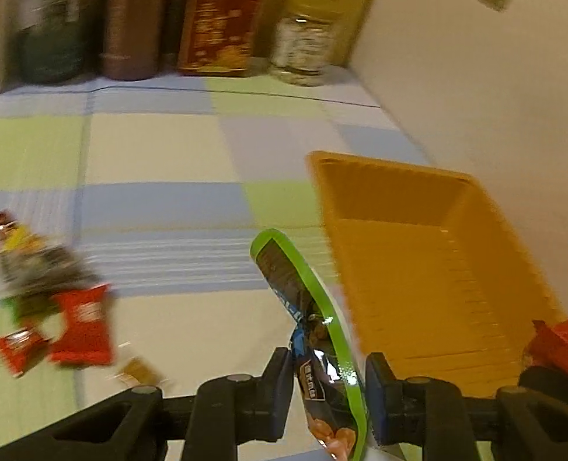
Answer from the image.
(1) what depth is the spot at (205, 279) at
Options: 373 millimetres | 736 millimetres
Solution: 373 millimetres
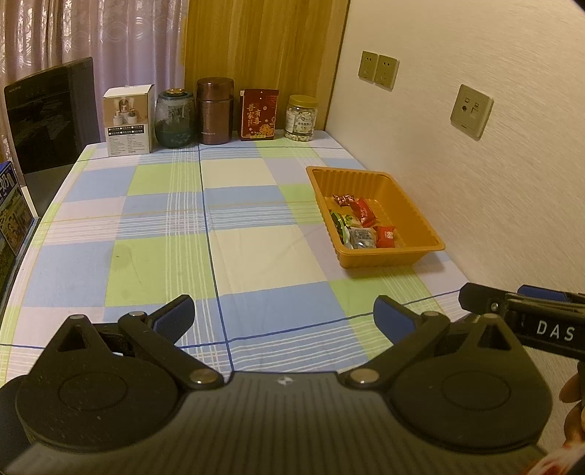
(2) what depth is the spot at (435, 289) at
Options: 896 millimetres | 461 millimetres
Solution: 461 millimetres
